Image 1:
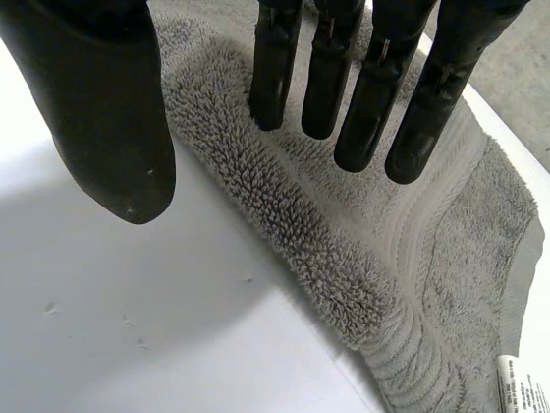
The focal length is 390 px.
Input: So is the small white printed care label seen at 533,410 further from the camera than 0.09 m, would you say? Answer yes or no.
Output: yes
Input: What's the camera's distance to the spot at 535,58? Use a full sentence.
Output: From where the picture was taken, the spot at 535,58 is about 0.511 m away.
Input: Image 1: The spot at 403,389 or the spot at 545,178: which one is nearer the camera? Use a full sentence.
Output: The nearer to the camera, of the spot at 403,389 and the spot at 545,178, is the spot at 403,389.
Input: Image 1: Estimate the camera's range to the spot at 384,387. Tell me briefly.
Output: The depth at the spot at 384,387 is 0.145 m.
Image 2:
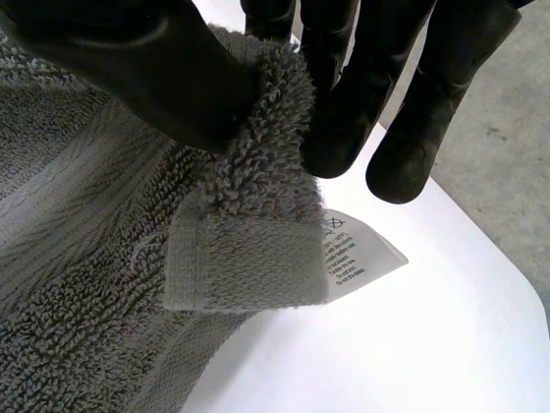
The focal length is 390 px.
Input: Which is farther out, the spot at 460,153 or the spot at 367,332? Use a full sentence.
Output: Ranking the spot at 460,153 and the spot at 367,332 by depth, the farther comes out as the spot at 460,153.
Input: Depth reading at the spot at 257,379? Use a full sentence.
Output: The distance between the lens and the spot at 257,379 is 0.203 m.
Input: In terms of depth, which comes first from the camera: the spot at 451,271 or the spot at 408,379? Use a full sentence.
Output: Of the spot at 451,271 and the spot at 408,379, the camera is closer to the spot at 408,379.
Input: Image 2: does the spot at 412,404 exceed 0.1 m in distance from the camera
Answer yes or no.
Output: yes
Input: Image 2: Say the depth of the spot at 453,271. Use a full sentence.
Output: The spot at 453,271 lies at roughly 0.426 m from the camera.
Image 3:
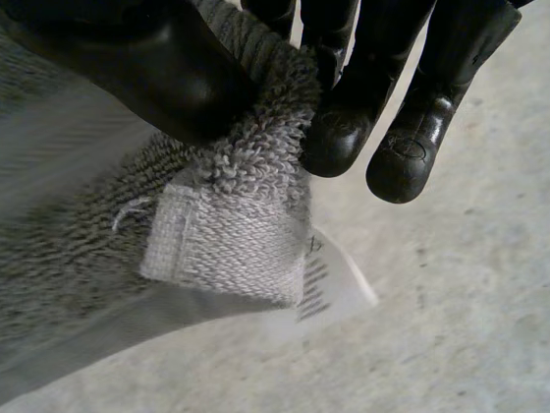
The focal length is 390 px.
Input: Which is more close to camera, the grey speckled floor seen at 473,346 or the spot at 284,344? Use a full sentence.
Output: In the comparison between the grey speckled floor seen at 473,346 and the spot at 284,344, the closer to the camera is the spot at 284,344.
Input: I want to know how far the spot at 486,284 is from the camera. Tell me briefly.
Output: The depth at the spot at 486,284 is 0.673 m.
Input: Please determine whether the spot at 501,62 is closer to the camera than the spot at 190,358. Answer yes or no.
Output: no
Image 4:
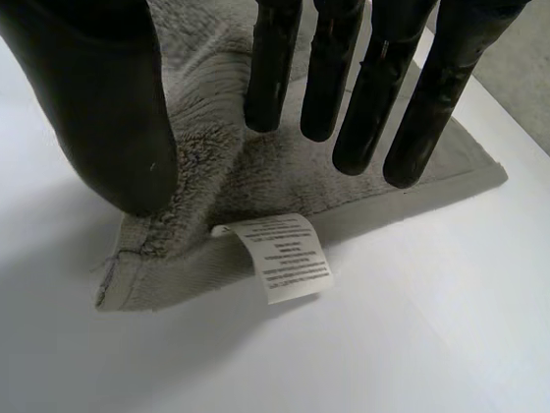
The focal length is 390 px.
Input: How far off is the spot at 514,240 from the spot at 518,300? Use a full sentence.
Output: Taking depth into account, the spot at 518,300 and the spot at 514,240 are 0.067 m apart.
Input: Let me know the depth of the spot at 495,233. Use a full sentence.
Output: Along the camera's viewing axis, the spot at 495,233 is 0.306 m out.
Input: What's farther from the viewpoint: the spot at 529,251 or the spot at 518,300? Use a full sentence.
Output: From the camera's viewpoint, the farther of the spot at 529,251 and the spot at 518,300 is the spot at 529,251.
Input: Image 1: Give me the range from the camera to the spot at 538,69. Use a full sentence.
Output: From where the picture was taken, the spot at 538,69 is about 0.513 m away.
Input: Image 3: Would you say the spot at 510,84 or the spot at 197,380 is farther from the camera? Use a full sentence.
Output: Out of the spot at 510,84 and the spot at 197,380, the one further from the camera is the spot at 510,84.
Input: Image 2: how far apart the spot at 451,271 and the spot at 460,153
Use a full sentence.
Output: A straight line from the spot at 451,271 to the spot at 460,153 would be 0.226 m long.
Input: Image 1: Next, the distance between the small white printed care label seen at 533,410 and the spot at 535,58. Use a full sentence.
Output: The real-world distance between the small white printed care label seen at 533,410 and the spot at 535,58 is approximately 0.509 m.
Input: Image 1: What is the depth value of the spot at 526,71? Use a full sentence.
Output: In camera coordinates, the spot at 526,71 has a depth of 0.522 m.
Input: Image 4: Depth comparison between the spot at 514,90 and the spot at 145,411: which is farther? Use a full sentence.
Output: Looking at the spot at 514,90 and the spot at 145,411, the one further back is the spot at 514,90.
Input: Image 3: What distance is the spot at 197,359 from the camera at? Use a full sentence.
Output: Relative to the camera, the spot at 197,359 sits at a depth of 0.515 m.
